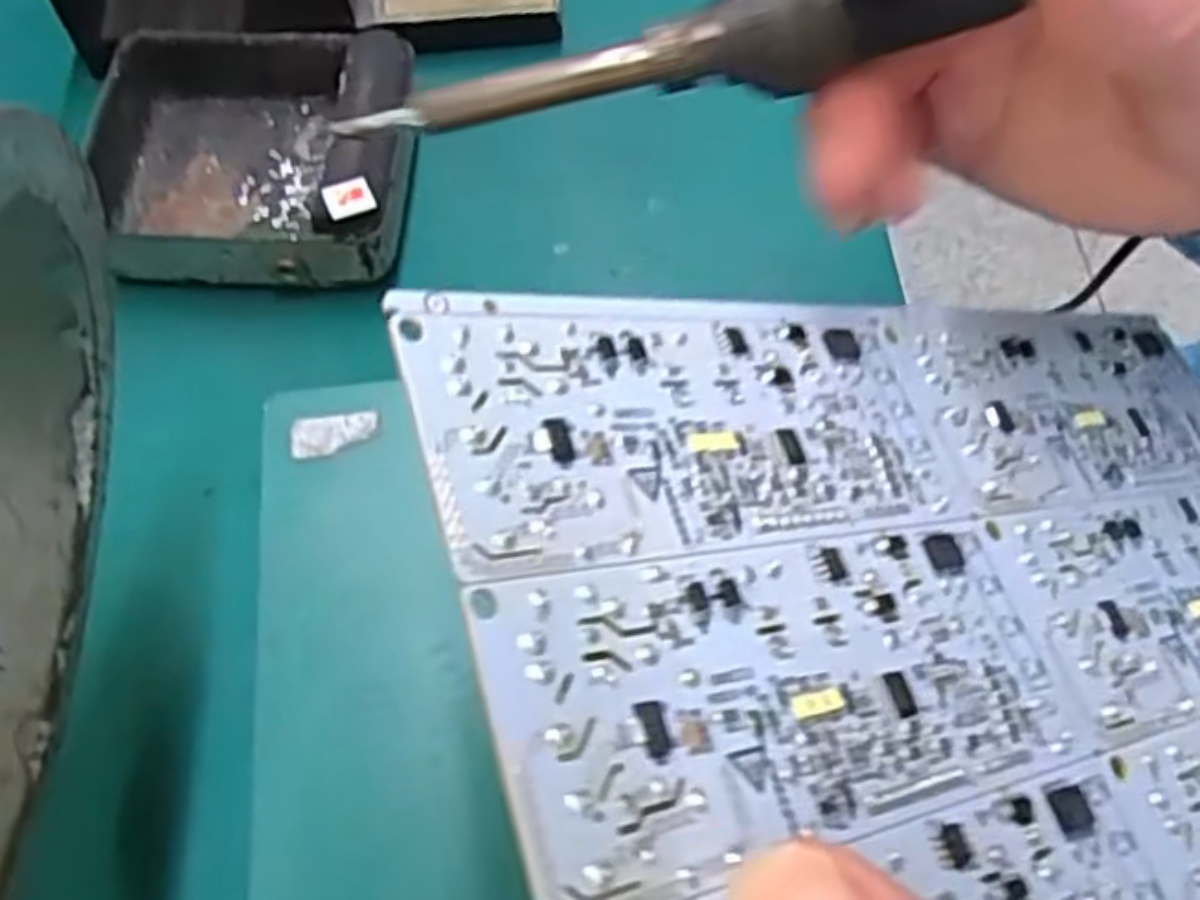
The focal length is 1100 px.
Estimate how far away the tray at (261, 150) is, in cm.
33.4
